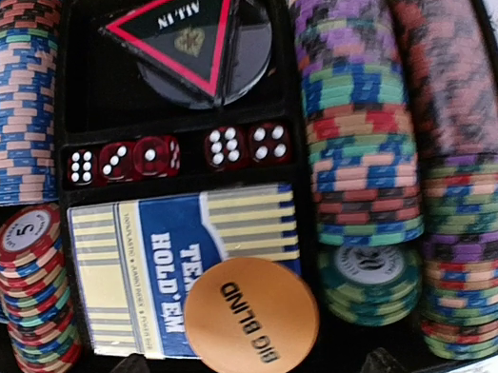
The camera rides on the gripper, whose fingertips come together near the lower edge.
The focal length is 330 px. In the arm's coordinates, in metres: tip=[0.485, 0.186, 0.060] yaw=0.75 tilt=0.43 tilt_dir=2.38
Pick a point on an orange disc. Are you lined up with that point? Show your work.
Orange disc: at (251, 311)
Going straight down, the gripper lands at: (257, 347)
Offset right in the image ~ -0.002 m
Offset up in the image ~ 0.014 m
Image right, in the arm's axes = (cos(yaw), sin(yaw)) = (cos(0.75), sin(0.75)) = (0.732, 0.682)
Image up, in the arm's axes = (-sin(yaw), cos(yaw)) = (-0.682, 0.732)
Move = offset right * image right + offset up * image up = -0.002 * (0.732, 0.682) + 0.014 * (-0.682, 0.732) = (-0.011, 0.009) m
Target = tip + move = (0.485, 0.186) + (-0.011, 0.009) = (0.474, 0.195) m
Distance to move = sqrt((-0.011)**2 + 0.009**2) = 0.014 m
Lined up (within 0.02 m)? 0.014 < 0.02, so yes
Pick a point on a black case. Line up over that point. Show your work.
Black case: at (105, 106)
Going straight down, the gripper lands at: (257, 347)
Offset right in the image ~ -0.069 m
Offset up in the image ~ 0.100 m
Image right, in the arm's axes = (cos(yaw), sin(yaw)) = (cos(0.75), sin(0.75)) = (0.732, 0.682)
Image up, in the arm's axes = (-sin(yaw), cos(yaw)) = (-0.682, 0.732)
Move = offset right * image right + offset up * image up = -0.069 * (0.732, 0.682) + 0.100 * (-0.682, 0.732) = (-0.119, 0.026) m
Target = tip + move = (0.485, 0.186) + (-0.119, 0.026) = (0.366, 0.212) m
Distance to move = sqrt((-0.119)**2 + 0.026**2) = 0.122 m
Lined up before the move (within 0.02 m)? 0.122 >= 0.02, so no
